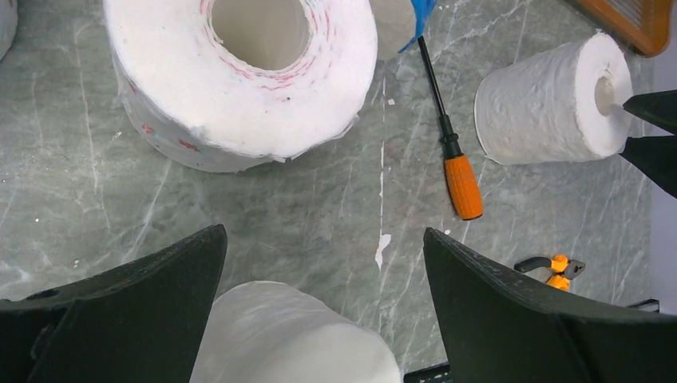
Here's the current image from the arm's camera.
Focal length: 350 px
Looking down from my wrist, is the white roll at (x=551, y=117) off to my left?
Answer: No
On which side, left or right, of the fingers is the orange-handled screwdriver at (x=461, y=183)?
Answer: Right
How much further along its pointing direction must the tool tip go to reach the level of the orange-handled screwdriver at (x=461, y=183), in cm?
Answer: 13.8 cm
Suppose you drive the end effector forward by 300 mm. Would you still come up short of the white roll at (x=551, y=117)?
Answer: No
